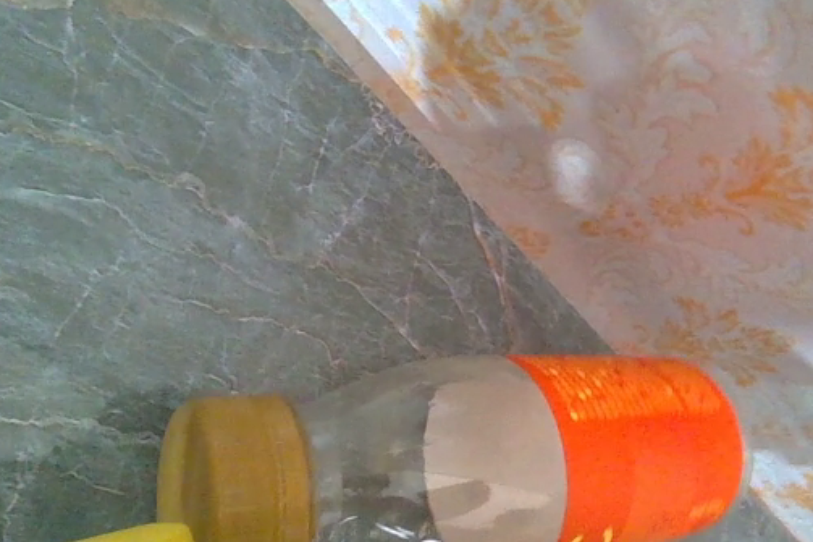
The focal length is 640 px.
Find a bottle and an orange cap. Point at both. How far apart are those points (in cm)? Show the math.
Bottle: pixel (461, 476), depth ≈ 13.0 cm
Orange cap: pixel (235, 479), depth ≈ 10.9 cm
Offset in the image plane ≈ 3.8 cm
Depth offset = 13.0 - 10.9 = 2.1 cm
Distance = sqrt(offset in the image plane^2 + depth offset^2) = sqrt(3.8^2 + 2.1^2) = 4.3 cm
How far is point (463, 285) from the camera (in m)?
0.20
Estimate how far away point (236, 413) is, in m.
0.12
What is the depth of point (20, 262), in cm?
12.1
